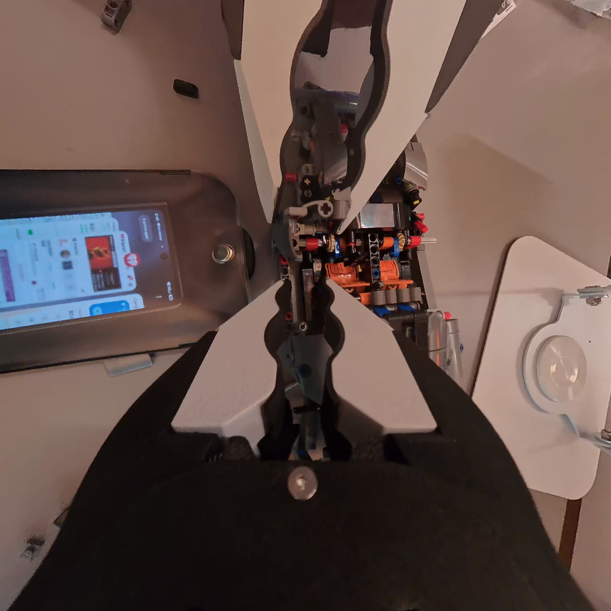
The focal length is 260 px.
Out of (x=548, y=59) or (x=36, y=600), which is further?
(x=548, y=59)

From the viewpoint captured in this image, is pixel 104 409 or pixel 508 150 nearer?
pixel 104 409

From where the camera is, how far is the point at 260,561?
0.04 m

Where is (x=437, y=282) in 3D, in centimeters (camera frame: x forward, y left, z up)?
(22.5, -11.6, 2.0)

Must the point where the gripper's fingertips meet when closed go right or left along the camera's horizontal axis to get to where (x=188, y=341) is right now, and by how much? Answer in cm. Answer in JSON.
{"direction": "left", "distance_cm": 7.4}

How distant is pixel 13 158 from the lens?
152mm

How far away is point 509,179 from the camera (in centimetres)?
25.0

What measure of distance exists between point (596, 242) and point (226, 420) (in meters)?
0.41

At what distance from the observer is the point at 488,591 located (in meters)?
0.04

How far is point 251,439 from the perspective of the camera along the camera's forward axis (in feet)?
0.23

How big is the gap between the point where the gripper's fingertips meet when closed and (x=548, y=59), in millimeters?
373

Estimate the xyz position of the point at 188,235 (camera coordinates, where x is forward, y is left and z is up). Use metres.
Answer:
(0.159, 0.072, 0.044)

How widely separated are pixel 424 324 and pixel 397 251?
5.9 cm

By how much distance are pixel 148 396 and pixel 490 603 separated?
3.10 inches

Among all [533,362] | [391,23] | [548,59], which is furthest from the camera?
[548,59]

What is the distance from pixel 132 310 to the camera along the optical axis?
151mm

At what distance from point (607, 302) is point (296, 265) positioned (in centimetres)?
34.5

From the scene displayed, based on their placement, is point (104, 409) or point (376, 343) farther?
point (104, 409)

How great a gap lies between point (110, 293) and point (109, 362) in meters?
0.04

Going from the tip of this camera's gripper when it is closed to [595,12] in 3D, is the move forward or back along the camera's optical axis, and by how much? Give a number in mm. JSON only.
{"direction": "forward", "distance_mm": 121}

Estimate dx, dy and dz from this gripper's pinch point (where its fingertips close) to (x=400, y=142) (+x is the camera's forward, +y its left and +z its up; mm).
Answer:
(-41, -41, 56)

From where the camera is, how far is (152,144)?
17.2 cm

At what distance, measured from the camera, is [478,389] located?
0.744 ft

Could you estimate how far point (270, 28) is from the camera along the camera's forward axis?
0.287ft

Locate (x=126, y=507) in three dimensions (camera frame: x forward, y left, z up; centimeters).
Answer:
(4.9, 3.4, -3.9)

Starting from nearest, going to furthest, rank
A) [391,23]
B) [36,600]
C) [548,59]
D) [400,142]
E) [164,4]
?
[36,600] < [391,23] < [400,142] < [164,4] < [548,59]

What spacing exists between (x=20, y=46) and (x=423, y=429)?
0.29 meters
